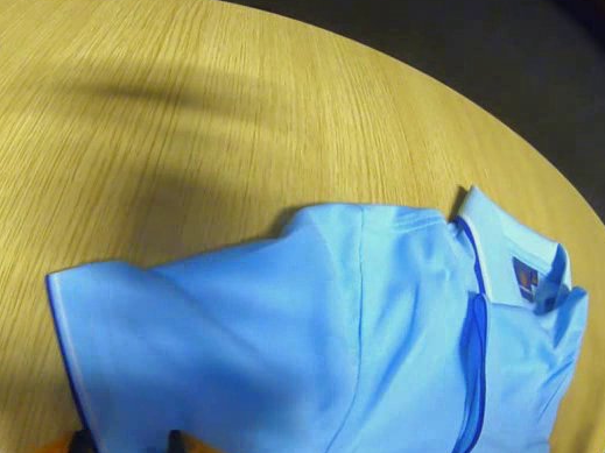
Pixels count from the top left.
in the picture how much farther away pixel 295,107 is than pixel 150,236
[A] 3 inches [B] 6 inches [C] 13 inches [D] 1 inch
[A] 3 inches
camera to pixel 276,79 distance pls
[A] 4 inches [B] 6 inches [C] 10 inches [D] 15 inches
[C] 10 inches
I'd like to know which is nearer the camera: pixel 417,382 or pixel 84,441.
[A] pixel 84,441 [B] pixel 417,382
[A] pixel 84,441
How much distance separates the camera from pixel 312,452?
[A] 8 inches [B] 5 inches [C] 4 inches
[B] 5 inches
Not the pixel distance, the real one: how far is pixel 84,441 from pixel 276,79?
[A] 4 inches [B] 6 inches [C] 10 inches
[C] 10 inches
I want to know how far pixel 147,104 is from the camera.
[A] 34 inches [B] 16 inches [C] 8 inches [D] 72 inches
[C] 8 inches
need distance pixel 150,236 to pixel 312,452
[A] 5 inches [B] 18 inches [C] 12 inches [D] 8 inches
[A] 5 inches
